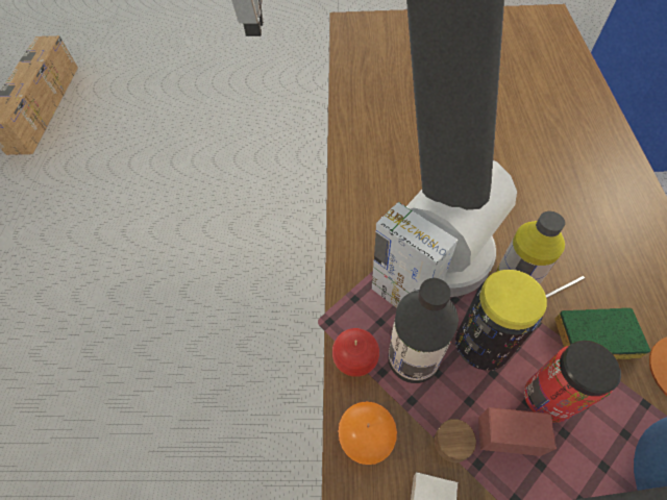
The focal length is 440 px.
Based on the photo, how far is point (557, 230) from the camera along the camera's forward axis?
1.742ft

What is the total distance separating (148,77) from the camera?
2.50 meters

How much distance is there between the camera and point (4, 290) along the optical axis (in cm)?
177.4

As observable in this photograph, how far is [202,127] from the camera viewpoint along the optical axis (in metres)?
2.26

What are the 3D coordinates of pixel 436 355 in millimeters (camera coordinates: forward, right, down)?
(492, 114, 117)

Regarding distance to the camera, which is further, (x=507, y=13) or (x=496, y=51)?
(x=507, y=13)

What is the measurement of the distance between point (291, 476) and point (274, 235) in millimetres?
917

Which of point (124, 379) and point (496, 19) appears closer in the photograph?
point (496, 19)

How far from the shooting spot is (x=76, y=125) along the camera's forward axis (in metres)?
2.30

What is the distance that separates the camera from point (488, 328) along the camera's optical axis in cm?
48.7

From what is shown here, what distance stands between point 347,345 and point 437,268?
147 mm

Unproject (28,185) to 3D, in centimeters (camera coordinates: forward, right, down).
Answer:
(208.2, -143.0, -30.1)

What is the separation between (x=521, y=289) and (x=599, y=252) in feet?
0.91

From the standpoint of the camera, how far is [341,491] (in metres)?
0.51

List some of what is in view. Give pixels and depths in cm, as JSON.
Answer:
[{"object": "box", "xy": [409, 253], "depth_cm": 50.9}, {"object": "sponge", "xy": [604, 330], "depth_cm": 57.7}, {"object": "jar", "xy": [573, 380], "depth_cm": 44.6}, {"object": "block", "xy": [516, 431], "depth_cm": 48.9}]

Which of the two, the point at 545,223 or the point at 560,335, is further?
the point at 560,335

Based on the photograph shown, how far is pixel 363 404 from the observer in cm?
51.2

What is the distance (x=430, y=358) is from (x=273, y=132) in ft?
6.25
